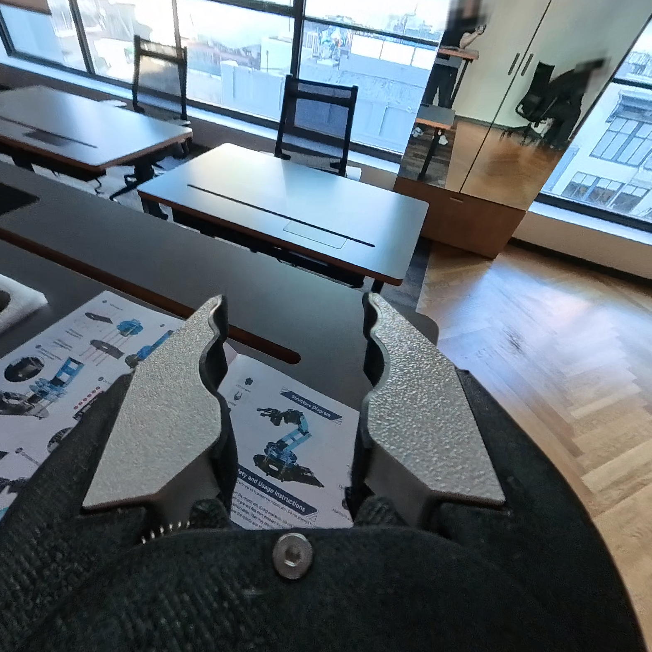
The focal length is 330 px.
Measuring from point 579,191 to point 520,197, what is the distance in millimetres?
891

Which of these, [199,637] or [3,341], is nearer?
[199,637]

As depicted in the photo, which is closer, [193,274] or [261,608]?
[261,608]

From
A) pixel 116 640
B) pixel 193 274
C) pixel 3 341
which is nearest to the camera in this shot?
pixel 116 640

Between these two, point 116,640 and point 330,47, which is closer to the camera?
point 116,640

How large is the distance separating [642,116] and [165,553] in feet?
12.024

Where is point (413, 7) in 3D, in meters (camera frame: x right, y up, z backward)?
(0.611, 2.343, -2.493)

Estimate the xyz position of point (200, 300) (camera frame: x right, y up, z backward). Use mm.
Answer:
(-175, 36, -438)

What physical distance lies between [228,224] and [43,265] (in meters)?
0.988

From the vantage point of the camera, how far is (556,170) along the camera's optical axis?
287.8cm

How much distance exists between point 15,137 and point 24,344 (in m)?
1.919

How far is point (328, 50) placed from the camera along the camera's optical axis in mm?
2794

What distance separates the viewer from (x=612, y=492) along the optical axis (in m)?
1.572

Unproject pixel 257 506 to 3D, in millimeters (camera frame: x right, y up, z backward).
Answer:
(-61, -153, -282)

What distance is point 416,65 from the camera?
270.8 centimetres

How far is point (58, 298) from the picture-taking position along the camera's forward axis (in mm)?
393

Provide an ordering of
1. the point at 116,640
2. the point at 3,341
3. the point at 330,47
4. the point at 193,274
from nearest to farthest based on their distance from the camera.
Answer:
the point at 116,640, the point at 3,341, the point at 193,274, the point at 330,47

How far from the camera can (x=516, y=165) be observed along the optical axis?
7.702 feet

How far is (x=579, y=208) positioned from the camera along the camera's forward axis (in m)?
2.962

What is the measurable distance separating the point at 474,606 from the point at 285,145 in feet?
7.940

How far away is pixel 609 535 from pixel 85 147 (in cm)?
287.8

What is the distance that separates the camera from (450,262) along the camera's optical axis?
2.700 m

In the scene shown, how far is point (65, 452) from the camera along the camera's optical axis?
65 millimetres
